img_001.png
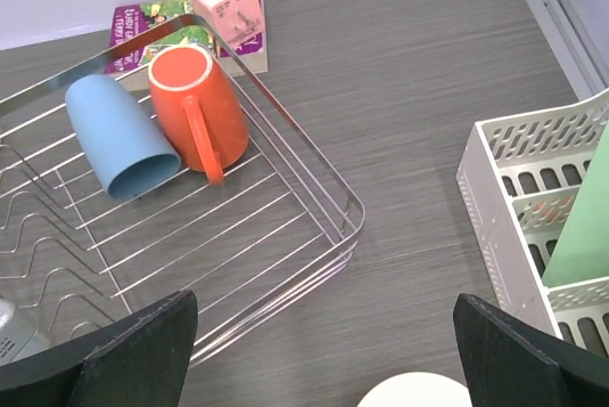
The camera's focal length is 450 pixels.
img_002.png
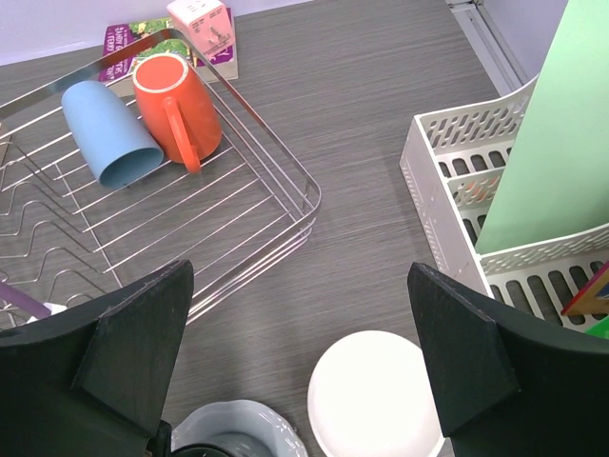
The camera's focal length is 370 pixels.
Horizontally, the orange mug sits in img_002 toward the left.
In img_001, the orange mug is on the left.
